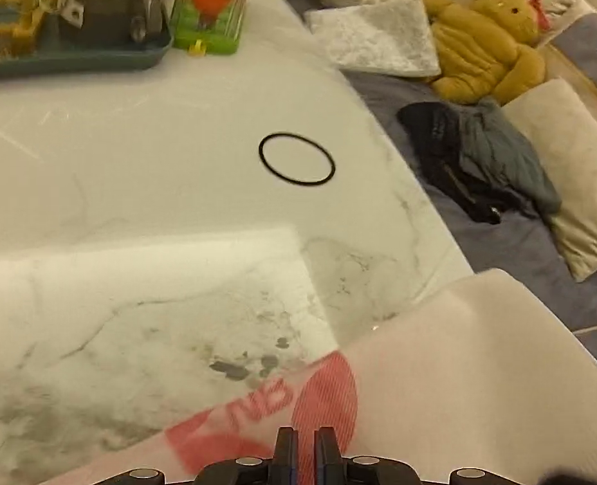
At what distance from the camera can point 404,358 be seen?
7.52 inches

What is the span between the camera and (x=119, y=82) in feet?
1.06

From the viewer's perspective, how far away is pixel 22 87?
29.3 cm

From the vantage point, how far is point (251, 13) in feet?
1.57

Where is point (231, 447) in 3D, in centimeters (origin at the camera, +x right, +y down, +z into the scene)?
(-2.3, 6.7, 14.7)

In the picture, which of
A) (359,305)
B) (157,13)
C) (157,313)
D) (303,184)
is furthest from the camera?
(157,13)

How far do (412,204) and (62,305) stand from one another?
0.751 feet

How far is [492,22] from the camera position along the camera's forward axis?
1.27m

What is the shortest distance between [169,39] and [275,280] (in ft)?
0.77

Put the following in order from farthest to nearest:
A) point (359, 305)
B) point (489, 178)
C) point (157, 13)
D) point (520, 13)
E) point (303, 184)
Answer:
point (520, 13) > point (489, 178) > point (157, 13) > point (303, 184) > point (359, 305)

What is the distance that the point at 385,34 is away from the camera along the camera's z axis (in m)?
1.27

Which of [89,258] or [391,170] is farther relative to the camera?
[391,170]

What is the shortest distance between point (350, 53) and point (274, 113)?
1.00 meters

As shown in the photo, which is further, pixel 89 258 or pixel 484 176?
pixel 484 176

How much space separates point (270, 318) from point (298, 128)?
169 mm

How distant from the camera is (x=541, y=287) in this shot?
861 millimetres

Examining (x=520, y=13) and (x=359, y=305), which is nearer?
(x=359, y=305)

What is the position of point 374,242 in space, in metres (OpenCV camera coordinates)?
(0.045, 0.000, 0.284)

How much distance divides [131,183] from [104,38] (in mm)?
178

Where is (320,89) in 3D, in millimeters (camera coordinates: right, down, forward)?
(18, -131, 396)

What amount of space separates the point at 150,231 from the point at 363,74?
43.65 inches

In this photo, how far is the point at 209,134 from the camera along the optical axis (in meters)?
0.31

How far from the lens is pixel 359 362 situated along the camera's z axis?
0.602 ft
